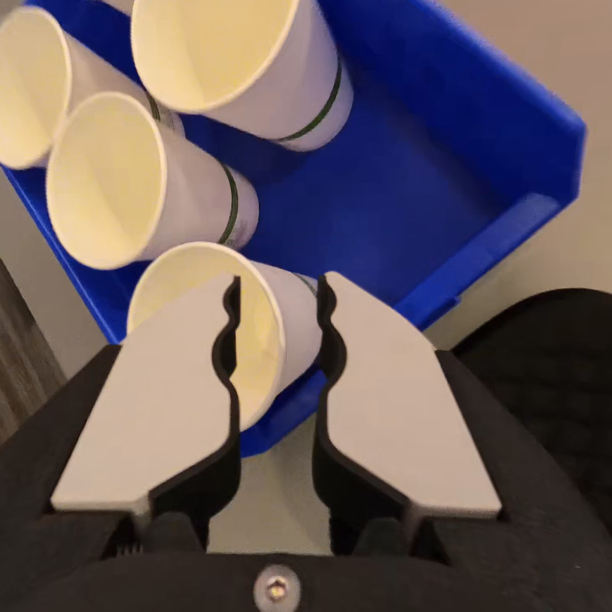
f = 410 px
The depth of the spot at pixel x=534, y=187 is 0.190m.
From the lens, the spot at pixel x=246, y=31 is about 0.174m away.
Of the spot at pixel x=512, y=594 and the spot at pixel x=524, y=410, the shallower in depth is the spot at pixel x=512, y=594.
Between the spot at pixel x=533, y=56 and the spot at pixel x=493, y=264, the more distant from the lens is the spot at pixel x=533, y=56.
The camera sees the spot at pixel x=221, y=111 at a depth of 0.179m.
